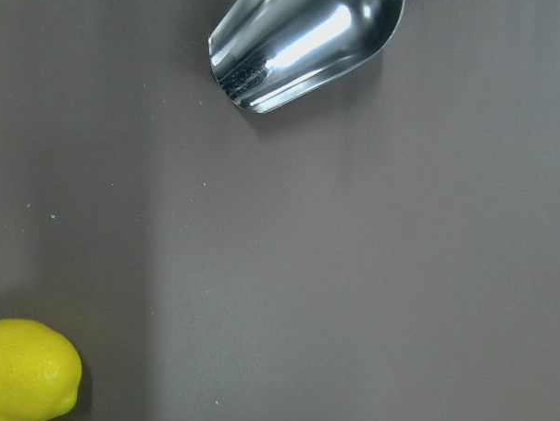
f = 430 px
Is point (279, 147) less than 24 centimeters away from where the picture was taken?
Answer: no
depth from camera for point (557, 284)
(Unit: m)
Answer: 0.377
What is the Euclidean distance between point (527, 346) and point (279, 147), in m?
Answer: 0.281
